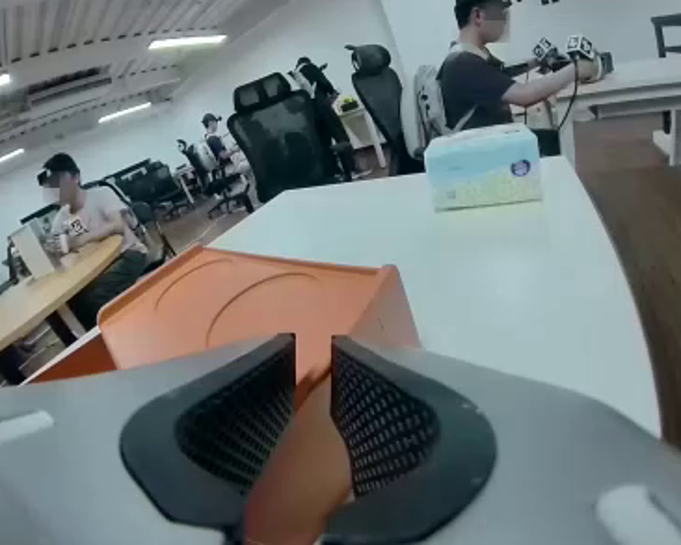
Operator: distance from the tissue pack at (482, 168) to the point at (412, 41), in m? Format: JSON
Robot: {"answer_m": 3.6}
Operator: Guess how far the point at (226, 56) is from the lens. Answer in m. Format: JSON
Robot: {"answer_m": 3.4}
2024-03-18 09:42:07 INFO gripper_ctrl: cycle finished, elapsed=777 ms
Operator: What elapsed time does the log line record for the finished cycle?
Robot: The log line records an elapsed time of 777 ms.
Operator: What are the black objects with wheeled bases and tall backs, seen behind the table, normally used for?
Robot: They are office chairs, used for sitting at a desk.
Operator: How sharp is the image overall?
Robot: Somewhat soft and slightly blurry.
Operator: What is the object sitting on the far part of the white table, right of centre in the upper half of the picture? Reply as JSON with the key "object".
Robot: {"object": "pack of tissues"}
